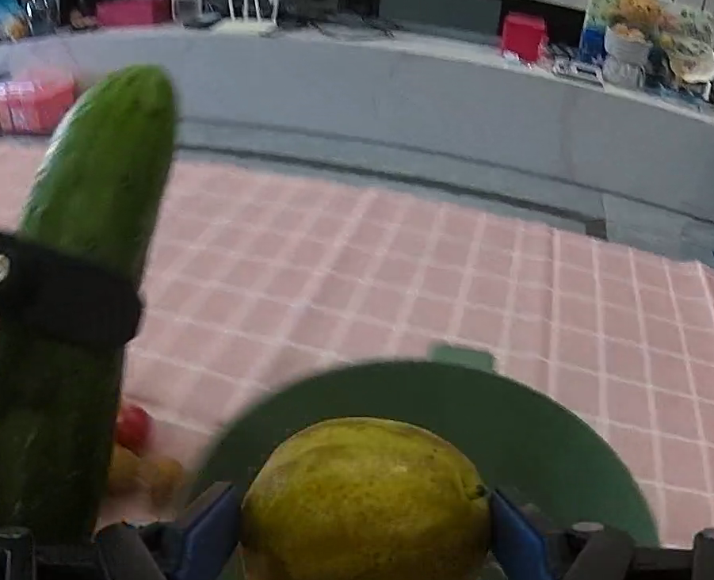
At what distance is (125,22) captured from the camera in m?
1.978

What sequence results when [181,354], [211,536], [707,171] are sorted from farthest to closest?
[707,171] → [181,354] → [211,536]

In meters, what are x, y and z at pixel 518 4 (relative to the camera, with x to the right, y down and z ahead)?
(0.509, -0.931, 1.707)

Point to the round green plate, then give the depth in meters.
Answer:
[573, 446], 0.251 meters

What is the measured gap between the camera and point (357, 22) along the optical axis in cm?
186.1

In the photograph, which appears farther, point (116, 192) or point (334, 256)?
point (334, 256)

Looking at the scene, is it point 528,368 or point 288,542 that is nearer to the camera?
point 288,542

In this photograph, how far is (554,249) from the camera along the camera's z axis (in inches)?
21.48

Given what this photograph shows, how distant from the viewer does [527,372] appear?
1.325 ft

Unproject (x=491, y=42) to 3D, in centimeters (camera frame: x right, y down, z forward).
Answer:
(43.3, -82.1, 179.8)

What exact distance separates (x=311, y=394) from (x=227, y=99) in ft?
5.900

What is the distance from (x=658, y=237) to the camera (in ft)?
4.883

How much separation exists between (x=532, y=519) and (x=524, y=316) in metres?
0.370

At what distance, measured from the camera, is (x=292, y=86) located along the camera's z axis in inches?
70.69

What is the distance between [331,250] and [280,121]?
1.472m

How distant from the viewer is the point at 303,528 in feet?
0.361

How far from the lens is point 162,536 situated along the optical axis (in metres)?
0.090

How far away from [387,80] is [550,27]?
0.576 metres
